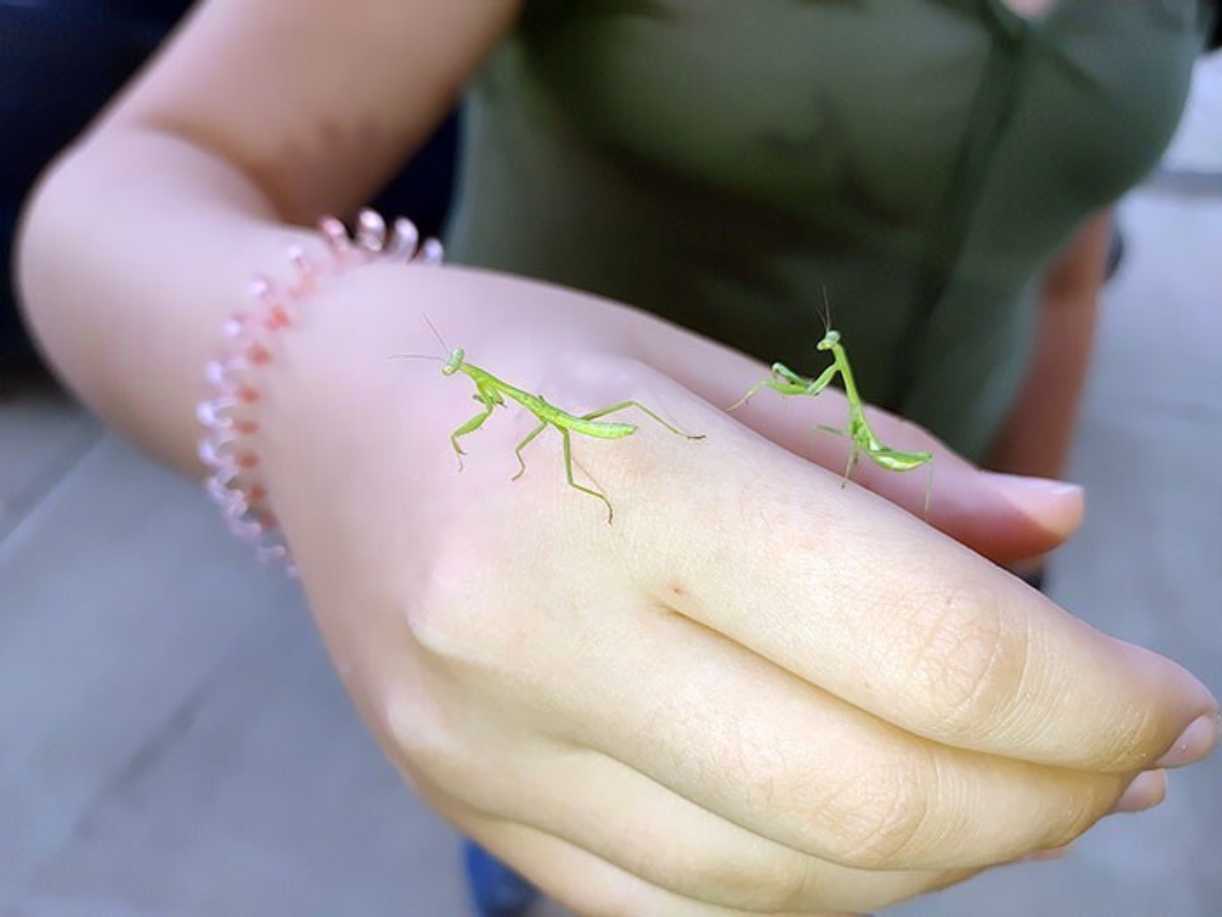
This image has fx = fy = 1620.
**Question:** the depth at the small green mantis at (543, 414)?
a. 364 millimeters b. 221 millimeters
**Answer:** b

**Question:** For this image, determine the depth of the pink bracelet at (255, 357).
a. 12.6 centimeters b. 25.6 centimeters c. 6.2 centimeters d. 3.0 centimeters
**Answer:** b

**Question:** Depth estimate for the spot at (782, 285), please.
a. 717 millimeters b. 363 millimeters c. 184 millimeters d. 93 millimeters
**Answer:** b

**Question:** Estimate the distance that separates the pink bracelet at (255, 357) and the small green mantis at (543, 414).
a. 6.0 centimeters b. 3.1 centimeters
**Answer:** a

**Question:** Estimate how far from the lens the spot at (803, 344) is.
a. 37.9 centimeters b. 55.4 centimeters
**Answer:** a

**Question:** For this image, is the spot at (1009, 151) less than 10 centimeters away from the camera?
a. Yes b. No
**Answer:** b

